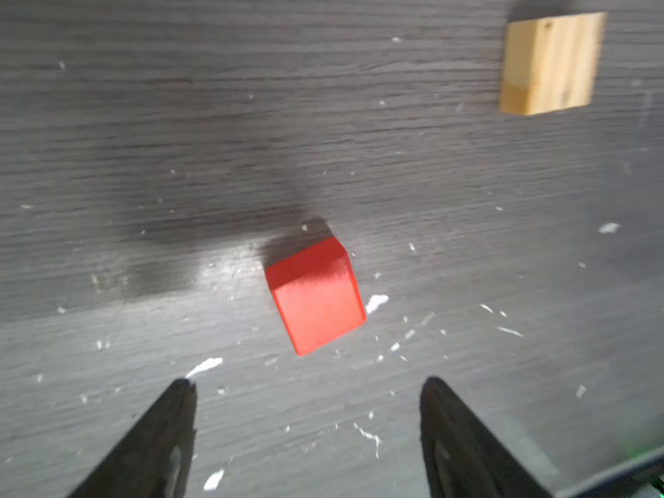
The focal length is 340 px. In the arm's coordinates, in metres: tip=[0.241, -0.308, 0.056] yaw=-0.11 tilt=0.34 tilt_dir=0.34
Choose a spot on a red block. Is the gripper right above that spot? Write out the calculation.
Red block: pixel (316, 296)
Spot straight below the gripper: (264, 313)
Error right in the picture ≈ 0.016 m
Error up in the picture ≈ 0.013 m
Picture right, in the arm's axes = (cos(yaw), sin(yaw)) = (cos(-0.11), sin(-0.11)) = (0.994, -0.110)
Picture up, in the arm's axes = (-sin(yaw), cos(yaw)) = (0.110, 0.994)
Move = error right · picture right + error up · picture up = 0.016 · (0.994, -0.110) + 0.013 · (0.110, 0.994) = (0.017, 0.011) m
New position = tip + move = (0.241, -0.308) + (0.017, 0.011) = (0.258, -0.297) m
Length of the move = √(0.017² + 0.011²) = 0.02025 m
Lined up (within 0.02 m)? 0.02025 ≥ 0.02, so no
